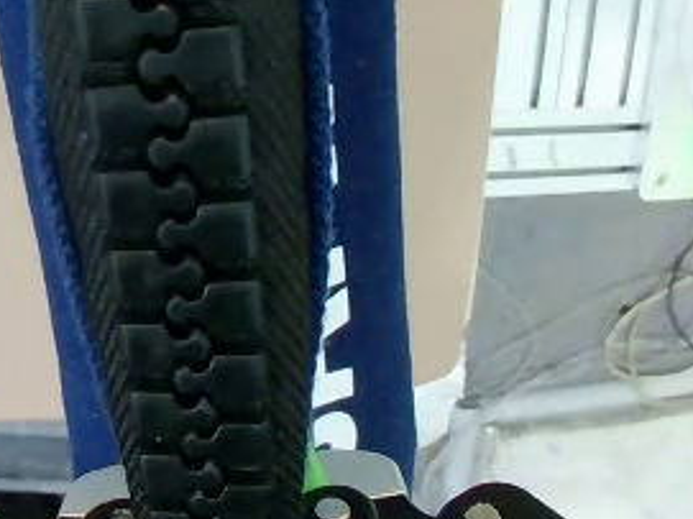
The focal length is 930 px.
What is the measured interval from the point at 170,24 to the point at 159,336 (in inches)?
1.03

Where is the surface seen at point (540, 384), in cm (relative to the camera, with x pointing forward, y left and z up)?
(181.2, -38.8, -25.0)

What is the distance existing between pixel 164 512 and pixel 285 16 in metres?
0.05

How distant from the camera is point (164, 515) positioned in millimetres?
85

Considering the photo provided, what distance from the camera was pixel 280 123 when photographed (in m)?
0.07

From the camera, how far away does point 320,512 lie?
0.11m

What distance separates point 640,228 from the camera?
1.67 meters

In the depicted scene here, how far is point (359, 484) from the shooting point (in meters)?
0.13

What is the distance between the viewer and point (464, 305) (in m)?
0.45

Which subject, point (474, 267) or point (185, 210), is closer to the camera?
point (185, 210)

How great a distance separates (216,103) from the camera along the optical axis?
0.215ft

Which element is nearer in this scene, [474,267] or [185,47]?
[185,47]

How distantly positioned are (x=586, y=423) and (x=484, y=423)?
22.6 centimetres

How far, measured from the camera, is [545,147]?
579 millimetres

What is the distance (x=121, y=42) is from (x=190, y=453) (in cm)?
3.8

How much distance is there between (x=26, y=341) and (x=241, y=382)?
369 millimetres

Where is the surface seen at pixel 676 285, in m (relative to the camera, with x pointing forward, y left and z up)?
(1.725, -0.639, -0.060)

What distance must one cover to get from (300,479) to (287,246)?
0.085 ft

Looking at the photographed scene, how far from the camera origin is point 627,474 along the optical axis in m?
1.76

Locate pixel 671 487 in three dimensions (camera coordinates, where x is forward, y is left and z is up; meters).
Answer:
(1.741, -0.651, -0.454)
